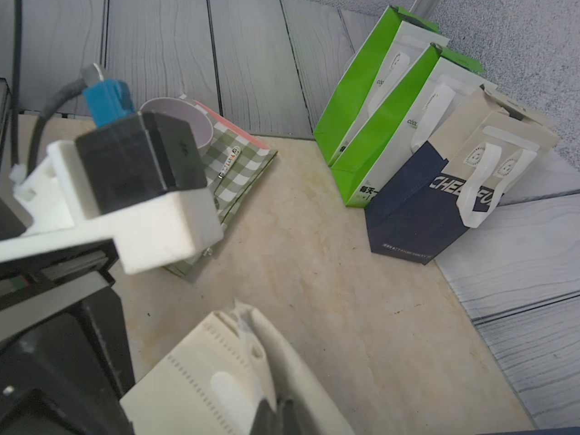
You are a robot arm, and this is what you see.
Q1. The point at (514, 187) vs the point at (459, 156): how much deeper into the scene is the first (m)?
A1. Looks like 0.087 metres.

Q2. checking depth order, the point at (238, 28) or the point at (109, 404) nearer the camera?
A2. The nearer one is the point at (109, 404).

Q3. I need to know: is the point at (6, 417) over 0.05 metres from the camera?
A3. Yes.

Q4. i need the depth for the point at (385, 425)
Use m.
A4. Around 0.380 metres.

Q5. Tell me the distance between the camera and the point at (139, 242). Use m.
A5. 0.097 metres, roughly.

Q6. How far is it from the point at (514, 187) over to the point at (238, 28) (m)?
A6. approx 0.518 metres

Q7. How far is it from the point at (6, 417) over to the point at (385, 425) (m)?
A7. They're about 0.391 metres apart.

